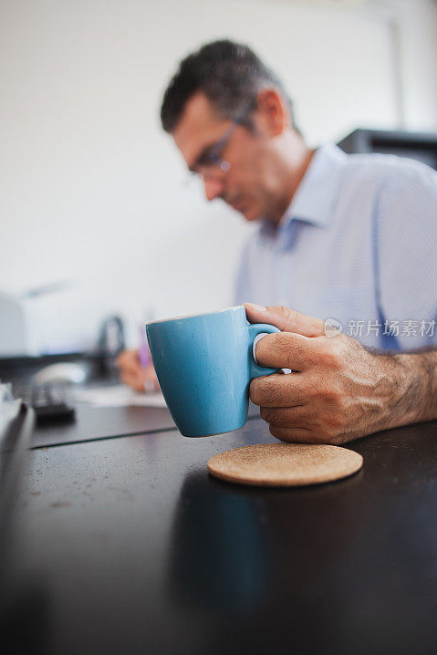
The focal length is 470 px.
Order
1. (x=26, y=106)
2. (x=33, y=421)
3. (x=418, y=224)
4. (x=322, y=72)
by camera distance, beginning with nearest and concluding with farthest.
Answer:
(x=33, y=421) → (x=418, y=224) → (x=26, y=106) → (x=322, y=72)

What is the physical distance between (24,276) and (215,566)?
1.88 metres

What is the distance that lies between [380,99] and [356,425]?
242 centimetres

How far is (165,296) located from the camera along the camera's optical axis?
2.08 metres

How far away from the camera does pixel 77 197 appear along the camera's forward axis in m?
1.97

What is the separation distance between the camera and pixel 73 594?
0.72 ft

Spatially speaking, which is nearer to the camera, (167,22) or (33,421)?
(33,421)

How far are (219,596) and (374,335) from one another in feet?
2.81

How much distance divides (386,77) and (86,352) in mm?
2030

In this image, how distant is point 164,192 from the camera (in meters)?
2.08

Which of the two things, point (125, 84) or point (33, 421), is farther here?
point (125, 84)

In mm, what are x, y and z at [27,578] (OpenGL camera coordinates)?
(-96, -126, -239)

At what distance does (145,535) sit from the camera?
0.27m

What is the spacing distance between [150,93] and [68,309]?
1000mm

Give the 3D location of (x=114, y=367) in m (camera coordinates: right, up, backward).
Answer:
(-0.39, -0.15, -1.77)

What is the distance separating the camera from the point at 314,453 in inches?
15.3

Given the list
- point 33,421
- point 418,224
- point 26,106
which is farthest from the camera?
point 26,106

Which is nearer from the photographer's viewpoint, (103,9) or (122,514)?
(122,514)

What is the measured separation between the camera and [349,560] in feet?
0.75

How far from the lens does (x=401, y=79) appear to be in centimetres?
239

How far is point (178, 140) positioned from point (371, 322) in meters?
0.70

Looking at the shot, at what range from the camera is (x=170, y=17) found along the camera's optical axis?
209cm

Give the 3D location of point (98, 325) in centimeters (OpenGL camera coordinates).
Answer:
(-51, 1, -202)
